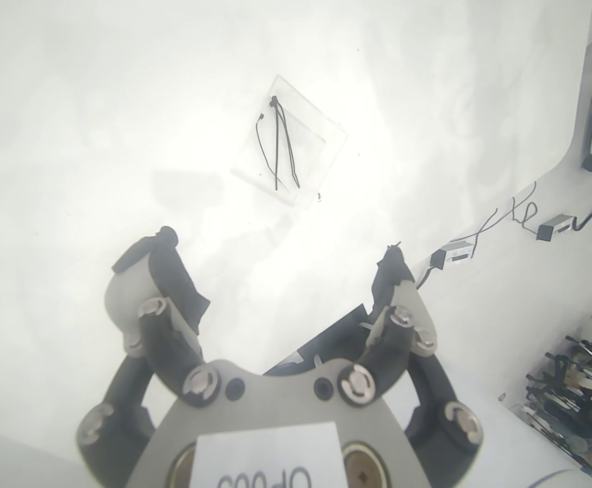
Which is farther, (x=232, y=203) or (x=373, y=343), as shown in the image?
(x=232, y=203)

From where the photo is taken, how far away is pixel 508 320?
194.5cm

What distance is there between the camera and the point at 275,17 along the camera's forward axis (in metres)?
0.208

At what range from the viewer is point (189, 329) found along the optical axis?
0.082 m

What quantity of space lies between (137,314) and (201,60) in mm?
238

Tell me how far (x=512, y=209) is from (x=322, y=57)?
2029mm

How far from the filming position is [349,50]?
0.237 meters

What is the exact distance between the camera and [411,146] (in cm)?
29.9

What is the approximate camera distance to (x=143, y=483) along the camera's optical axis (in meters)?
0.045

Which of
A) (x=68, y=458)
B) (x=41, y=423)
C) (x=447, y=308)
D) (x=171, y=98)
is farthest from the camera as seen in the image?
(x=447, y=308)

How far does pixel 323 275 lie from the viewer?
1.041 ft

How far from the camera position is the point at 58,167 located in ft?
0.628

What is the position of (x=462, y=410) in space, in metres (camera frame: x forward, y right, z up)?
(0.066, 0.057, -0.054)

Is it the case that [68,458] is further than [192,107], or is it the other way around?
[68,458]

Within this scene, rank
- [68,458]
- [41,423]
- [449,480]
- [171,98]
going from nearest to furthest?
[449,480]
[171,98]
[41,423]
[68,458]

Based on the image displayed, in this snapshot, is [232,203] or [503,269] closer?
[232,203]

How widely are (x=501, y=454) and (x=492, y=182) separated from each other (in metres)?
0.393

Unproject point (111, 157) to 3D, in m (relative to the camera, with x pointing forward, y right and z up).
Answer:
(0.200, -0.168, 0.083)

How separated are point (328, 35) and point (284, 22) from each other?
51mm

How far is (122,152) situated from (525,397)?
4.510m

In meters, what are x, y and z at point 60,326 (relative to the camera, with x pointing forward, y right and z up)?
(0.228, -0.248, -0.094)

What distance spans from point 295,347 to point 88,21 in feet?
1.439

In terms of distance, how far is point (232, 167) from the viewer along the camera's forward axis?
235 mm
